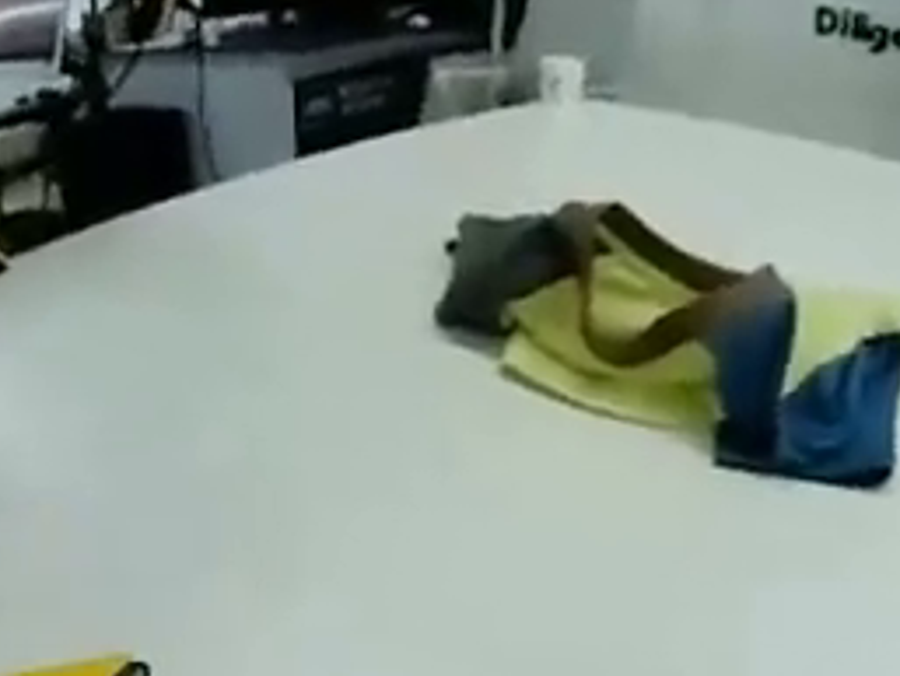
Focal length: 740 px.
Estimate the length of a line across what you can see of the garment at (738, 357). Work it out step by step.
Real size ≈ 20.5 cm
Opposite edges: (535, 291), (898, 409)
Apparent size = sqrt((898 - 535)^2 + (409 - 291)^2) = 382 px
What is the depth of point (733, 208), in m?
0.703
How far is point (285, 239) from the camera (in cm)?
55.9
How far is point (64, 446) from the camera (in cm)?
30.4
